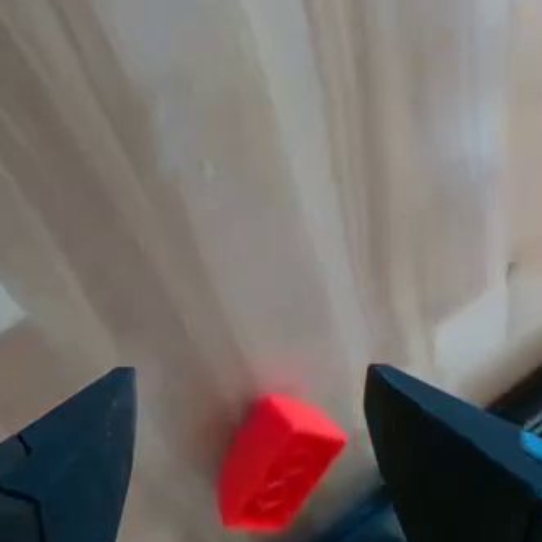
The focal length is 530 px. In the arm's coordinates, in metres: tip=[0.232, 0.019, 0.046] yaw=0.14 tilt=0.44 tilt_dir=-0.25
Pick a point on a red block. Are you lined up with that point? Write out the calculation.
Red block: at (289, 442)
Spot straight below the gripper: (157, 259)
Gap right in the image ≈ 0.038 m
Gap up in the image ≈ -0.072 m
Image right, in the arm's axes = (cos(yaw), sin(yaw)) = (cos(0.14), sin(0.14)) = (0.990, 0.140)
Image up, in the arm's axes = (-sin(yaw), cos(yaw)) = (-0.140, 0.990)
Move = gap right · image right + gap up · image up = 0.038 · (0.990, 0.140) + (-0.072) · (-0.140, 0.990) = (0.048, -0.066) m
New position = tip + move = (0.232, 0.019) + (0.048, -0.066) = (0.280, -0.047) m
Length of the move = √(0.048² + (-0.066)²) = 0.082 m
Lined up (within 0.02 m)? 0.082 ≥ 0.02, so no
